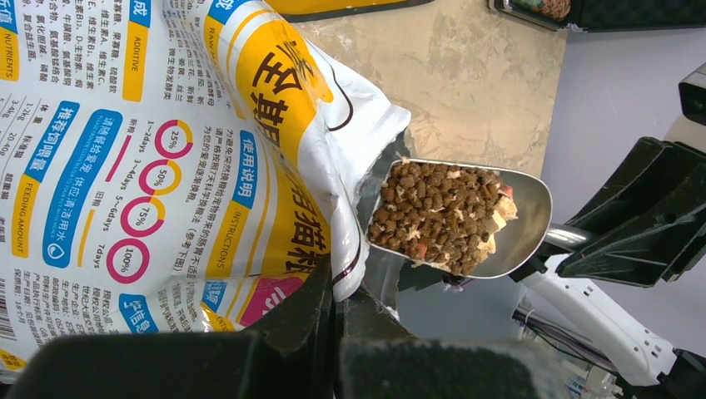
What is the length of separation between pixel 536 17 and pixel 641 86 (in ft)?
0.814

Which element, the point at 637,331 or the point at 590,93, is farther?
the point at 590,93

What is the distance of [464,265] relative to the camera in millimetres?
232

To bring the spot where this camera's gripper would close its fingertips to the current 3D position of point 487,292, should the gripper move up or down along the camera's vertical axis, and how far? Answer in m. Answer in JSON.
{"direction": "down", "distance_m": 0.163}

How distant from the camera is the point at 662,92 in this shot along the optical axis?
61.6cm

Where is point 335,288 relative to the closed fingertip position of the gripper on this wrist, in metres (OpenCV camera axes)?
(0.001, 0.001, -0.042)

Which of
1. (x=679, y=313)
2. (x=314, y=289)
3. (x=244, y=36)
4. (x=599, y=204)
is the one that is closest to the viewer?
(x=314, y=289)

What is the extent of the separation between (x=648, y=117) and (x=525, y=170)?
0.722ft

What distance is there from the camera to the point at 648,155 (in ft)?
0.892

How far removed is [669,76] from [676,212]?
524mm

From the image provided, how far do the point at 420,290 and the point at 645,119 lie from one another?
0.513 metres

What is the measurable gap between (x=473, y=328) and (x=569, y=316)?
0.264 metres

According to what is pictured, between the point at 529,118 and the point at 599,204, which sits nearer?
the point at 599,204

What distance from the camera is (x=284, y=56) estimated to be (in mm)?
129

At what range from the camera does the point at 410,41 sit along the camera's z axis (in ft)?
1.526

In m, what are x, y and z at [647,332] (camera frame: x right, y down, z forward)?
(0.391, 0.176, 0.479)

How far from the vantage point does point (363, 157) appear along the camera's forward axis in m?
0.160

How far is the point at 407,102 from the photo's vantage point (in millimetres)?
488

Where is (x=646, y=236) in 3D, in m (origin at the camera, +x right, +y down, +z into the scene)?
(0.216, 0.025, 0.265)

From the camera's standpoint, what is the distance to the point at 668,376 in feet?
1.488

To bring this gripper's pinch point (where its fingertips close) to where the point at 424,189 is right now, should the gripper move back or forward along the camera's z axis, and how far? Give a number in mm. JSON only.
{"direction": "forward", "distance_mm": 58}

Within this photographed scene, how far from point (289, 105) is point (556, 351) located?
0.975m

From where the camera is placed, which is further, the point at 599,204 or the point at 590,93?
the point at 590,93

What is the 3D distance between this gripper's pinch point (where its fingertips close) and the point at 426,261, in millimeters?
90

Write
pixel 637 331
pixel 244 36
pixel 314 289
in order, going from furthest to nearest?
pixel 637 331 > pixel 244 36 > pixel 314 289

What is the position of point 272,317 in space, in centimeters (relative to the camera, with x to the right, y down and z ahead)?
(-2.0, 2.7, 8.4)

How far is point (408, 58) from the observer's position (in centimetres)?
47.0
